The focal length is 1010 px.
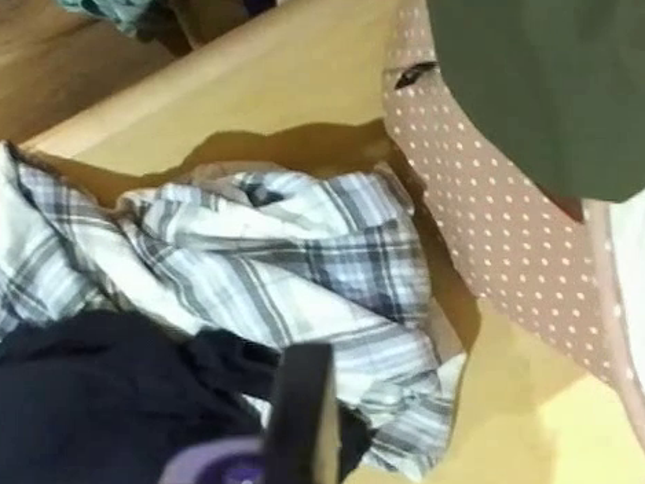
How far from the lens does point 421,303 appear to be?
0.72 m

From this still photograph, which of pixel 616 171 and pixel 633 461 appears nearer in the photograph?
pixel 616 171

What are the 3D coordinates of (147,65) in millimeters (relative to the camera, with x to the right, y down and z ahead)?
(-198, -202, 1197)

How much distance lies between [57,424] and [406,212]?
0.29 metres

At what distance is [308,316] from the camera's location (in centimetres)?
70.4

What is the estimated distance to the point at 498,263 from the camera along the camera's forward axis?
0.68 m

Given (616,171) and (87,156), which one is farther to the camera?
(87,156)

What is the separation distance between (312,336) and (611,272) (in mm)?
366

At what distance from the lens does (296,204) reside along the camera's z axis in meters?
0.71

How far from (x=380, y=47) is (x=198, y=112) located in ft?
0.47

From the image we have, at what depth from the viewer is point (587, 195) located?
1.044ft

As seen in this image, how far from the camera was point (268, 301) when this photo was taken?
2.307ft

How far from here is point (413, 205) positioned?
30.51 inches

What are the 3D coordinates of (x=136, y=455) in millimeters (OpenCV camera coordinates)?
(-131, 154, 733)

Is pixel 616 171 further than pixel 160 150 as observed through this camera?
No

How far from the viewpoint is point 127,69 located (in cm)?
119.8

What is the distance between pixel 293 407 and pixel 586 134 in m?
0.20

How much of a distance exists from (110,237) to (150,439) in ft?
0.48

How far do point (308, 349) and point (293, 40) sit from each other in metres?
0.63

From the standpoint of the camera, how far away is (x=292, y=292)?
27.64 inches

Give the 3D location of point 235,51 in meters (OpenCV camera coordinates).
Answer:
(-0.062, -0.140, 0.762)
